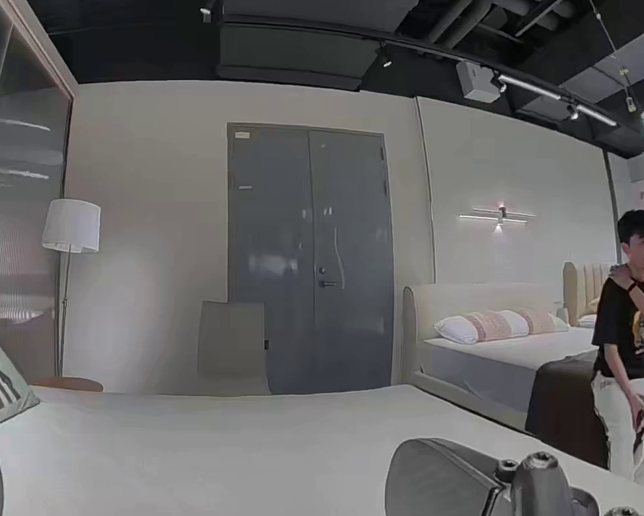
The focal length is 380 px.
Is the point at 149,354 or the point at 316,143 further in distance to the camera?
the point at 316,143

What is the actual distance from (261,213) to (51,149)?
1.76m

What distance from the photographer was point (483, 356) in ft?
7.72

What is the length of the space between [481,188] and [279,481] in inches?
145.38

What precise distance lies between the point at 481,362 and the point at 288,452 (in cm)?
189.9

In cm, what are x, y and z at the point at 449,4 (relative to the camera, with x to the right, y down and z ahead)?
(141.1, -234.2, 305.2)

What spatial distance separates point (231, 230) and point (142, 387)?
144.9cm

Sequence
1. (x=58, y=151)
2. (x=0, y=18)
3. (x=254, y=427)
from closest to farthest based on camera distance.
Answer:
(x=254, y=427) < (x=0, y=18) < (x=58, y=151)

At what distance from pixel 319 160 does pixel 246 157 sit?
25.14 inches

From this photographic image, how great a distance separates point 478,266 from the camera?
11.913 ft

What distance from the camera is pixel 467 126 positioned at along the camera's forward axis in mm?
3777

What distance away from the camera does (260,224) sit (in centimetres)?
301.1

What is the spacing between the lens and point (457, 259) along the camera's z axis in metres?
3.56

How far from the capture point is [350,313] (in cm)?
319.8

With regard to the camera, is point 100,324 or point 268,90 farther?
point 268,90

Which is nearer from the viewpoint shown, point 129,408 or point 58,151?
point 129,408

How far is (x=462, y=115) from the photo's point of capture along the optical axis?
377.5cm

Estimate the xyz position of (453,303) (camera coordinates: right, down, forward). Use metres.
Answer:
(1.171, 0.380, 3.247)

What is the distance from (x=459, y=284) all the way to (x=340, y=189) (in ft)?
4.76

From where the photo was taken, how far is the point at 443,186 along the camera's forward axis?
141.21 inches

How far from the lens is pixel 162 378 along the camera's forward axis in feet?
8.65

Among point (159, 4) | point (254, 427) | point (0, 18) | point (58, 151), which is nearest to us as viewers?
point (254, 427)

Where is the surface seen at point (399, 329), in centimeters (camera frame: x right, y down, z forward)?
(71.0, 62.1, 332.9)
